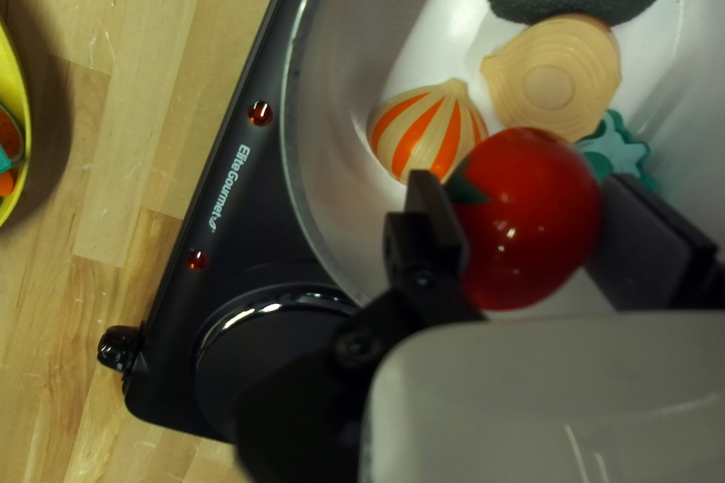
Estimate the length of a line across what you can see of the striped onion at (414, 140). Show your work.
Physical size ≈ 4.7 cm
Endpoints: (377, 159), (478, 110)
Size in the image = √((478 − 377)² + (159 − 110)²) = 112 px
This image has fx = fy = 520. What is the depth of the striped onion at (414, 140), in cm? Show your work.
Distance = focal length × physical size / size in the image = 520 × 4.7 / 112 = 21.8 cm
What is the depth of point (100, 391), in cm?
43.1
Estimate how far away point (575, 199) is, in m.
0.14
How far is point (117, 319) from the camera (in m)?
0.39
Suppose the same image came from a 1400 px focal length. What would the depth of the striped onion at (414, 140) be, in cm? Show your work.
Distance = focal length × physical size / size in the image = 1400 × 4.7 / 112 = 58.8 cm
